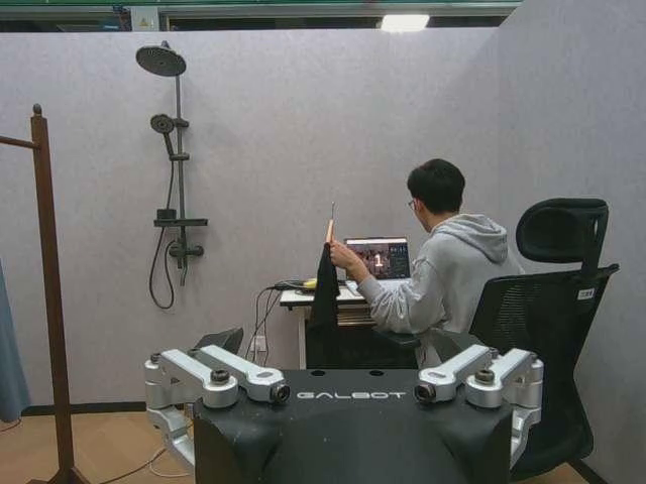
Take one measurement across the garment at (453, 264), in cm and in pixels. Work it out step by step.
Actual size ≈ 49.2 cm
Opposite edges: (393, 330), (493, 221)
Size in pixels = √((493 − 393)² + (330 − 221)²) = 148 px
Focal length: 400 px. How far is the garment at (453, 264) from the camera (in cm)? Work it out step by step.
Distance from the camera = focal length × actual size ÷ size in pixels = 400 × 49.2 ÷ 148 = 133.0 cm
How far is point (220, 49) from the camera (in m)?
2.210
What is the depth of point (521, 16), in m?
1.997
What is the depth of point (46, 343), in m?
2.273
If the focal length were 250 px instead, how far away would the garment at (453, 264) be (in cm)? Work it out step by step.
Distance from the camera = focal length × actual size ÷ size in pixels = 250 × 49.2 ÷ 148 = 83.1 cm
